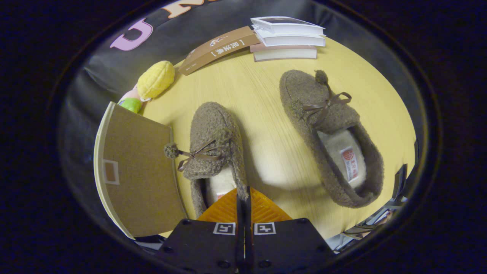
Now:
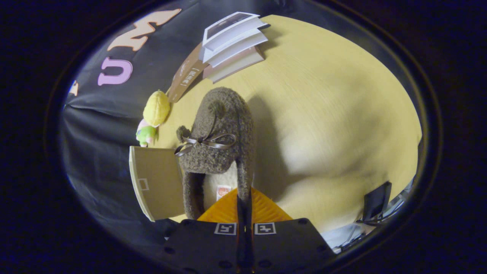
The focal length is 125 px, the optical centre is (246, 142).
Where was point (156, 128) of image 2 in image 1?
[143, 104]
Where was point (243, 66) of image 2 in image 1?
[296, 57]
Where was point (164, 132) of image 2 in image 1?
[152, 109]
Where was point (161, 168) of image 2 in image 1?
[145, 150]
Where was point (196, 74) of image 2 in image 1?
[239, 47]
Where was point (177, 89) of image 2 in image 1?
[201, 58]
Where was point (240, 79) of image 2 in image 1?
[293, 66]
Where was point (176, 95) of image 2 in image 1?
[194, 65]
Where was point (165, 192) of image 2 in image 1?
[146, 192]
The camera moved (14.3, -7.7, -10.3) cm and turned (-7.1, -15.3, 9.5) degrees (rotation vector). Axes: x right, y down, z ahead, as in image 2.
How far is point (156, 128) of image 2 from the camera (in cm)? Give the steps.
In image 1: (143, 104)
Lens distortion: too large to triangulate
Depth ≈ 57.5 cm
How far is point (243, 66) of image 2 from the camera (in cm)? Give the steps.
In image 1: (296, 57)
Lens distortion: too large to triangulate
Depth ≈ 26.1 cm
